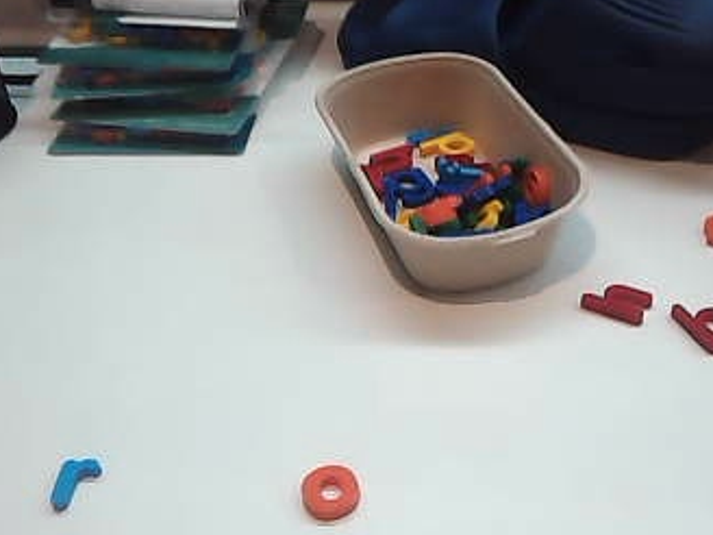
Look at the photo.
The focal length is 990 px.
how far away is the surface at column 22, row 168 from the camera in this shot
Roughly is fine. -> Roughly 0.64 m
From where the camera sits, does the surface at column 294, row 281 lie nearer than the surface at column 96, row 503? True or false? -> False
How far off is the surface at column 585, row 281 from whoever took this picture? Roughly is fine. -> Roughly 0.51 m
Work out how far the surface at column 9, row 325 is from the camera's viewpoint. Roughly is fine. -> Roughly 0.52 m
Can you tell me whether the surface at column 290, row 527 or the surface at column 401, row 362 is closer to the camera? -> The surface at column 290, row 527
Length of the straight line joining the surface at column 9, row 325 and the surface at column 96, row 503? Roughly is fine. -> Roughly 0.14 m
